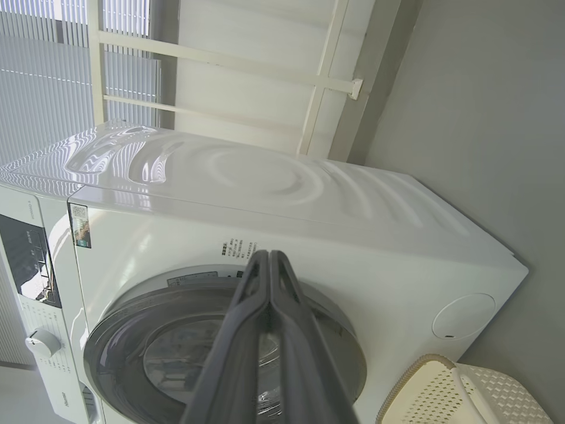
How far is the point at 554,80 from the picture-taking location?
465 millimetres

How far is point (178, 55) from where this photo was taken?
88.4 cm

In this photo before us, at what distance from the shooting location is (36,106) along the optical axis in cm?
101.5

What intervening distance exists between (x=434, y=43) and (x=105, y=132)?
0.84m

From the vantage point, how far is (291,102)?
105.3cm

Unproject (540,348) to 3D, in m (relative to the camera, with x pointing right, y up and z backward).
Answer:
(0.377, -0.199, -0.434)

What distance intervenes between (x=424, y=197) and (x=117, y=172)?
0.57 m

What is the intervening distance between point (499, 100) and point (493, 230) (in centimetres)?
24.9

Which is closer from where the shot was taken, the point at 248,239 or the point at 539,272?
the point at 248,239

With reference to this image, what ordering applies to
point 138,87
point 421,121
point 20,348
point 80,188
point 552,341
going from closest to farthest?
point 80,188
point 552,341
point 421,121
point 138,87
point 20,348

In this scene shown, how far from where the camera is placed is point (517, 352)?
1.516ft

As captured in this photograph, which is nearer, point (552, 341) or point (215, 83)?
point (552, 341)

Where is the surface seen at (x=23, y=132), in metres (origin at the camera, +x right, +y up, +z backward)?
(-1.034, 0.320, -1.050)

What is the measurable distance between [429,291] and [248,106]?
2.809 feet

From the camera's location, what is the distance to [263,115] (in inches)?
41.87

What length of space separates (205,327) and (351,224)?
0.27 meters

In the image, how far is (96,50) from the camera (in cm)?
84.7

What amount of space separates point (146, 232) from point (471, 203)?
1.953 feet

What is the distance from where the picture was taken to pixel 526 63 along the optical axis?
517mm

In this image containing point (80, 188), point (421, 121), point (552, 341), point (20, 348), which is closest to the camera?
point (80, 188)

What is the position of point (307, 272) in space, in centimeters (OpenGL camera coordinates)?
(3.4, -8.4, -40.3)

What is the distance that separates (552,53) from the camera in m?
0.47

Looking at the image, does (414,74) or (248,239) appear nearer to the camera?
(248,239)
